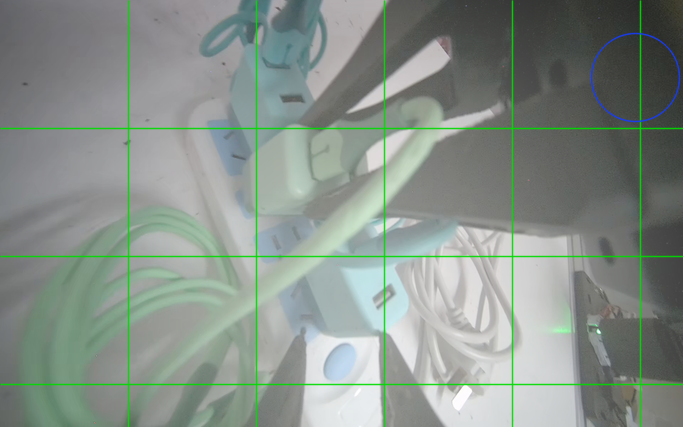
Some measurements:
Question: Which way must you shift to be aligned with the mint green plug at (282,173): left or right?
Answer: Left

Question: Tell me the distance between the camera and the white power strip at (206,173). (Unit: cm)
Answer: 13.3 cm

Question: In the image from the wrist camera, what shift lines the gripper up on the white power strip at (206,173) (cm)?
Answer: Left by 7.4 cm; up by 4.4 cm

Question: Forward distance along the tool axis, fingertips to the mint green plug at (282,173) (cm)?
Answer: 2.5 cm

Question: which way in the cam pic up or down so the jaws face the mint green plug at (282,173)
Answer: Up

